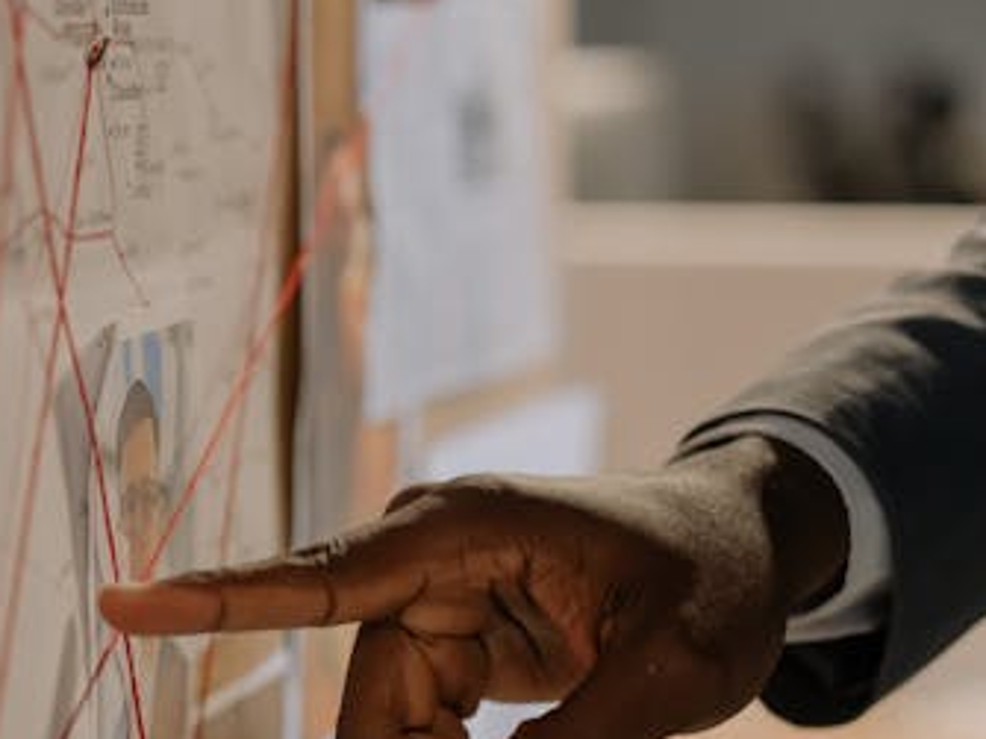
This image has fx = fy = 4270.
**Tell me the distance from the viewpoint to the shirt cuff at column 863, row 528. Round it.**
1.4 m

